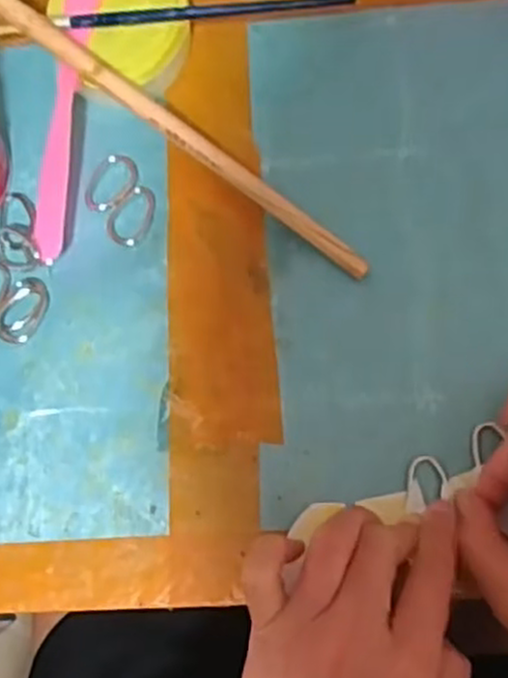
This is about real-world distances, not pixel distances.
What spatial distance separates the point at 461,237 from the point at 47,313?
0.20 meters

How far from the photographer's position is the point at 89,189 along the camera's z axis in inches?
15.54

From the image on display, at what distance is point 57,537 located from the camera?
1.151 ft

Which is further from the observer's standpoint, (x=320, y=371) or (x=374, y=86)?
(x=374, y=86)

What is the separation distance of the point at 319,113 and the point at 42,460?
21.1 centimetres

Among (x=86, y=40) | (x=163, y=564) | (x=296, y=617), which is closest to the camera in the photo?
(x=296, y=617)

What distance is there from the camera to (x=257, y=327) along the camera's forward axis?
1.212ft

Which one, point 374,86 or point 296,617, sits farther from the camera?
point 374,86

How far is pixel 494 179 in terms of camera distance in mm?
378

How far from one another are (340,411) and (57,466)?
0.446 feet

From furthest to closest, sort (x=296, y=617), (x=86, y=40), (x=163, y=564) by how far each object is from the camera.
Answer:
(x=86, y=40), (x=163, y=564), (x=296, y=617)

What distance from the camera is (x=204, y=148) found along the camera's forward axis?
0.37m

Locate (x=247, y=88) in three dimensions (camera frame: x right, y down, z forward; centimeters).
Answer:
(-0.3, -11.5, 40.5)

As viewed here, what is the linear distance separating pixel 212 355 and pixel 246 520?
0.258ft

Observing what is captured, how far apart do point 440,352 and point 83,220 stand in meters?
0.18

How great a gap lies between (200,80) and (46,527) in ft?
0.75

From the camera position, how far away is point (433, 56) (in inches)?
15.57

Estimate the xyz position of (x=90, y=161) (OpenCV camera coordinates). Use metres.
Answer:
(-0.079, -0.081, 0.398)

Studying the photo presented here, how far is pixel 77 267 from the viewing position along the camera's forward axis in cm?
38.5

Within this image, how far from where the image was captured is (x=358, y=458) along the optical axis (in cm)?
34.7

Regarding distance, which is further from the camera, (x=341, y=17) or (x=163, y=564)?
(x=341, y=17)

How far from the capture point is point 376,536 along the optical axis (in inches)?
11.61

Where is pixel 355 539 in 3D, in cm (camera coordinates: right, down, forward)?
(4.0, 7.9, 29.1)
